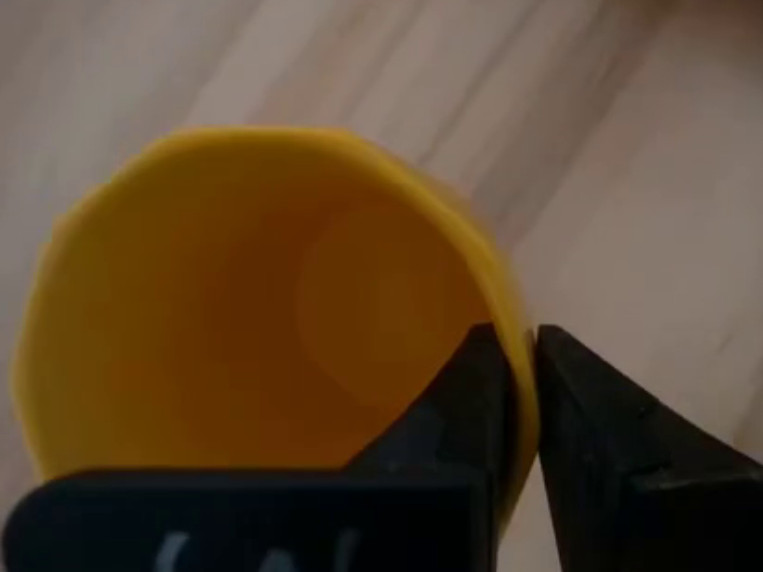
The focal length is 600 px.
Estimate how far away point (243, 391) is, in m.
0.14
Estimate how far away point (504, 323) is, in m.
0.09
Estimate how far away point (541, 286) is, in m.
0.24
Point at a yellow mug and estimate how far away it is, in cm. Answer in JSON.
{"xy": [271, 278], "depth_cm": 14.0}
